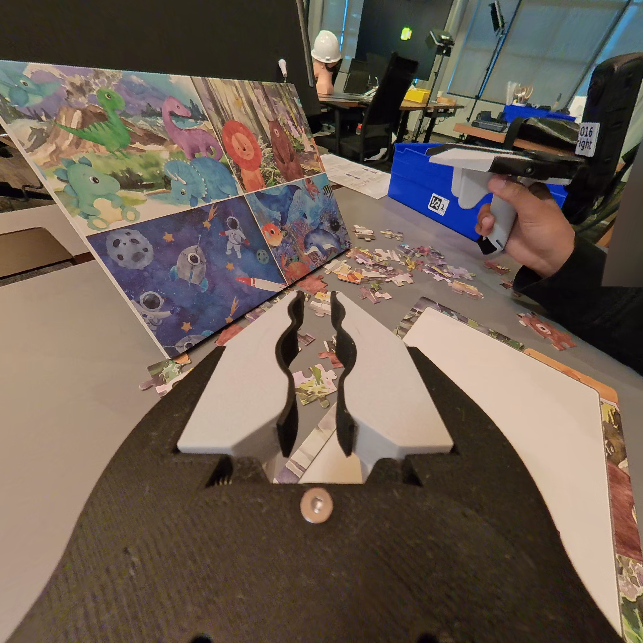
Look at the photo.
direct distance point (621, 402)–point (551, 432) (centimeters): 11
straight-line distance point (585, 54) to point (71, 494) (centimeters): 737
point (16, 560) distance from lens (centimeters): 14
depth of point (621, 402) (centimeters): 27
viewer distance to point (585, 54) (centimeters): 427
closest between point (499, 316) and point (391, 379): point (391, 379)
